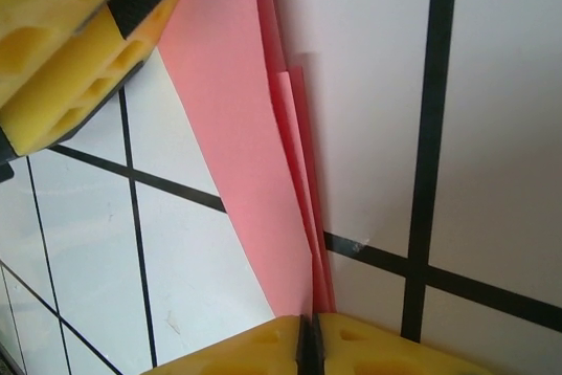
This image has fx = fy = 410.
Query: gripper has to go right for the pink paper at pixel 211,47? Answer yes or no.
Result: no
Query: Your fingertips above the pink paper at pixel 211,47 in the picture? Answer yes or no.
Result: no
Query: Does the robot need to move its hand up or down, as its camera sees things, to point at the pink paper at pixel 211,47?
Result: up
